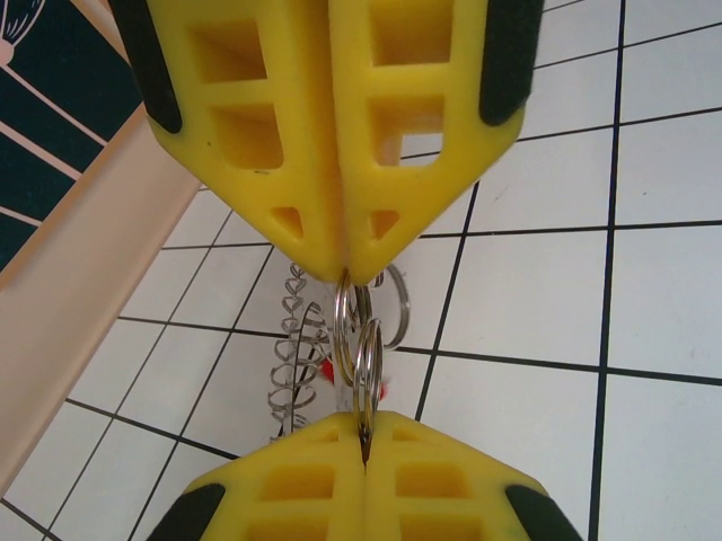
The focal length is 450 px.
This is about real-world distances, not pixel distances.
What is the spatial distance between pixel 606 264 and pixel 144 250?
0.53 metres

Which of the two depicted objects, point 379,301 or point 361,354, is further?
point 379,301

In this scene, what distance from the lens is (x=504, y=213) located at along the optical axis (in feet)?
1.11

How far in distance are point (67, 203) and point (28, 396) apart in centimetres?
21.9

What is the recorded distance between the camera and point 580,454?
0.738 ft

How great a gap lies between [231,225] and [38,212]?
0.689ft

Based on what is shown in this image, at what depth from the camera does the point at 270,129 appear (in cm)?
7.8

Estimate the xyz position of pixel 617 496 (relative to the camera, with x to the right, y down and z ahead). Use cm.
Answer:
(12.2, 10.6, 20.8)

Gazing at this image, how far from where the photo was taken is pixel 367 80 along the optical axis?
0.06 m

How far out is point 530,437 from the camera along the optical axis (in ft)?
0.79

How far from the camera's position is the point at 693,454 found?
20.4cm

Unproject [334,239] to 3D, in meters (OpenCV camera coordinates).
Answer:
(-0.004, -0.006, 0.076)

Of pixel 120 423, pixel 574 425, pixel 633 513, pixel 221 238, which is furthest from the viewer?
pixel 221 238

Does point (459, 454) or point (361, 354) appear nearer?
point (459, 454)

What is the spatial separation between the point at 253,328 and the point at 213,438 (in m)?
0.10

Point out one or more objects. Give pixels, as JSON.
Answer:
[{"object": "thin silver wire keyring", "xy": [364, 339]}]

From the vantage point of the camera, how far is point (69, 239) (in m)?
0.52

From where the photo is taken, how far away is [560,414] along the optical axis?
24.1cm
